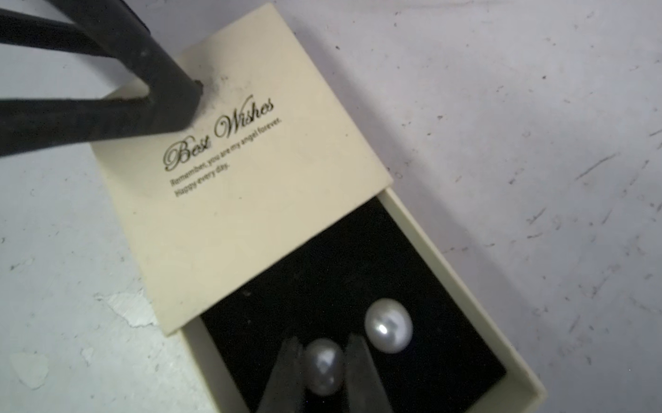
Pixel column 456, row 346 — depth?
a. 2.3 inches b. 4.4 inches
b
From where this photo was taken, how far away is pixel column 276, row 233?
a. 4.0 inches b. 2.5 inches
a
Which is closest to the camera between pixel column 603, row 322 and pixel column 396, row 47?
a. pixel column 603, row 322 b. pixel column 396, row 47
a
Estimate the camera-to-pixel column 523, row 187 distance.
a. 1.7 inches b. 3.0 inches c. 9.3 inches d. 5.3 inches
d
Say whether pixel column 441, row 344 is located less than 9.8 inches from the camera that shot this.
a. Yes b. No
a
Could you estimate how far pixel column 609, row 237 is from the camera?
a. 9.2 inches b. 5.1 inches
b
